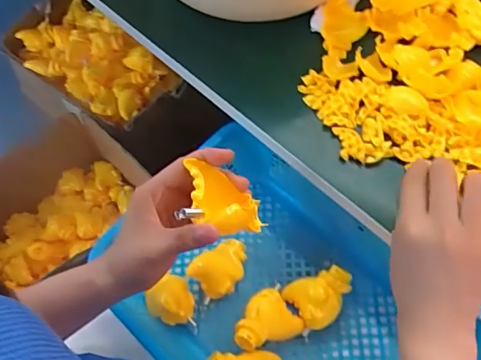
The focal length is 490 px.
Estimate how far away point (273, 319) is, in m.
0.48
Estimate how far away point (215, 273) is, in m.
0.51
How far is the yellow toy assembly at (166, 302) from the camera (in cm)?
51.3
